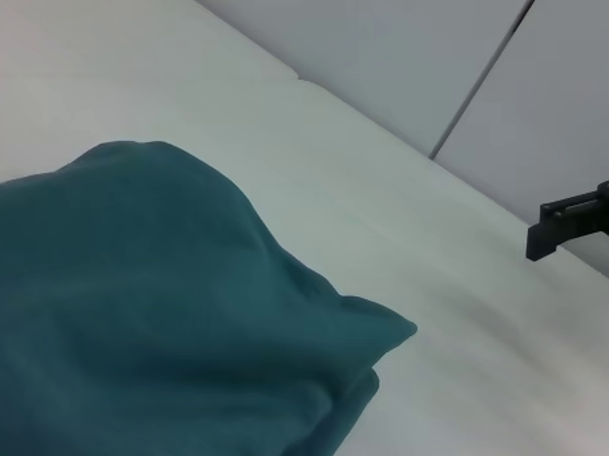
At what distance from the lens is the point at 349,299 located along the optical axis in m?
0.497

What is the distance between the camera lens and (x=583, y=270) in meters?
0.836

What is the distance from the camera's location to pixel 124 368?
347 millimetres

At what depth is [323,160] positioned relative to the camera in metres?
0.743

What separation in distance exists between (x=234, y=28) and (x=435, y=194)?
1.206 feet

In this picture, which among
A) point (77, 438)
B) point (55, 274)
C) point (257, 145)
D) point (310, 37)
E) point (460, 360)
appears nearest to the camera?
point (77, 438)

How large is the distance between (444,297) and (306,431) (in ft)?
0.832

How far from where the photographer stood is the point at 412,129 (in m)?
0.935

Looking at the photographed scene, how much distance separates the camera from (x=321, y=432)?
1.255ft

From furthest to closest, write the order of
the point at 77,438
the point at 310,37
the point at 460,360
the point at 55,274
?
the point at 310,37
the point at 460,360
the point at 55,274
the point at 77,438

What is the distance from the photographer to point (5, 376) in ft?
1.008

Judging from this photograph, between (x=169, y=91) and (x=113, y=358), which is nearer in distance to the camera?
(x=113, y=358)

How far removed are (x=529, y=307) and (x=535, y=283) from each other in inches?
2.44

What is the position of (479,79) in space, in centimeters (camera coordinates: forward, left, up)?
(88.7, -18.6, 16.0)

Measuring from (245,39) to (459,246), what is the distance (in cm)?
42.6

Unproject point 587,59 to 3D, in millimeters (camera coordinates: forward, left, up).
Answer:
(833, -279, 168)

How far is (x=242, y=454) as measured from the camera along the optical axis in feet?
1.117

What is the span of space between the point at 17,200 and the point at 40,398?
5.81 inches

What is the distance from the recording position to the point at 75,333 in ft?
1.132

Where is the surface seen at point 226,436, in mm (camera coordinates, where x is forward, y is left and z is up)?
(345, 33, -90)

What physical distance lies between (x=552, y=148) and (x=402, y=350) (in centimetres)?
44.4

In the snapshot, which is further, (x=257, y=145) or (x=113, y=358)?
(x=257, y=145)

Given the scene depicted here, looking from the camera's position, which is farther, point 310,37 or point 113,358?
point 310,37
